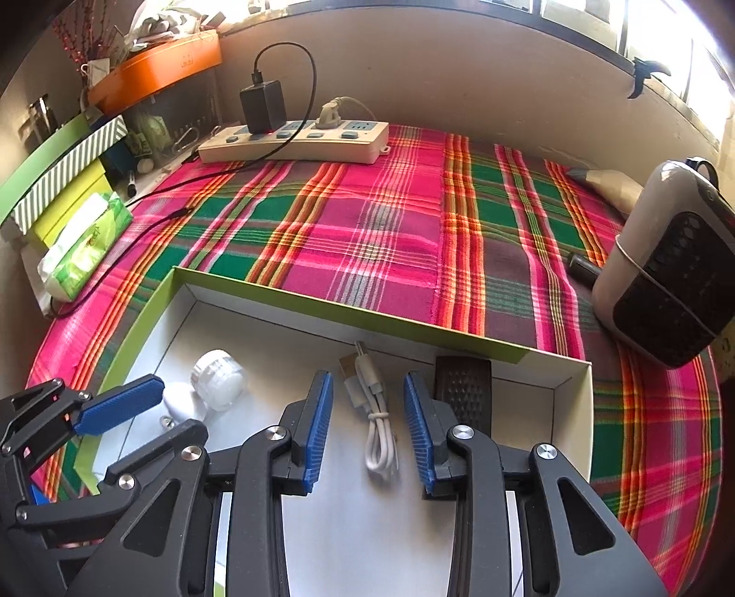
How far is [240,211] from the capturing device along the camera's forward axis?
0.23 metres

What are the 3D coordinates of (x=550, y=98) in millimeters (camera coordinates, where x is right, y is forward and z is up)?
(254, 243, 288)

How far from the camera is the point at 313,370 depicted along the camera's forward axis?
144mm

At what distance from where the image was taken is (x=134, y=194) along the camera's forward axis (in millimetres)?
297

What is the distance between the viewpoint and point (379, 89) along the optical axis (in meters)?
0.33

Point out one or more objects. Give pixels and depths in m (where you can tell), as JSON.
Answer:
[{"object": "power strip", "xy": [294, 143], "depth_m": 0.269}, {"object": "green tissue pack", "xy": [87, 244]}, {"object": "coiled white USB cable", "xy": [375, 413]}, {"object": "dark textured block", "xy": [464, 391], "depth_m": 0.113}]

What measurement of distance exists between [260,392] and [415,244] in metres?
0.14

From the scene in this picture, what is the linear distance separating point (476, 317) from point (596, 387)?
0.10 m

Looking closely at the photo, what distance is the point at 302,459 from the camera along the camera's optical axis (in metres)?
0.07

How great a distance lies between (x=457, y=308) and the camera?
6.52 inches

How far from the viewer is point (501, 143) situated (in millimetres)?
330

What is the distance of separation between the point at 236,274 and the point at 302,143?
177 millimetres

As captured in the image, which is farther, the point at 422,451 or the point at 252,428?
the point at 252,428

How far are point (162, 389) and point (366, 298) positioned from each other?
131mm

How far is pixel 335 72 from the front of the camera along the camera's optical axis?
323 millimetres

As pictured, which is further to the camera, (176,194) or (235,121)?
(235,121)

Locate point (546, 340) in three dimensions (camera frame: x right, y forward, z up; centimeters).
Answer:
(11.4, 15.1, -2.0)

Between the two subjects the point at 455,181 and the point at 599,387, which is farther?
the point at 455,181
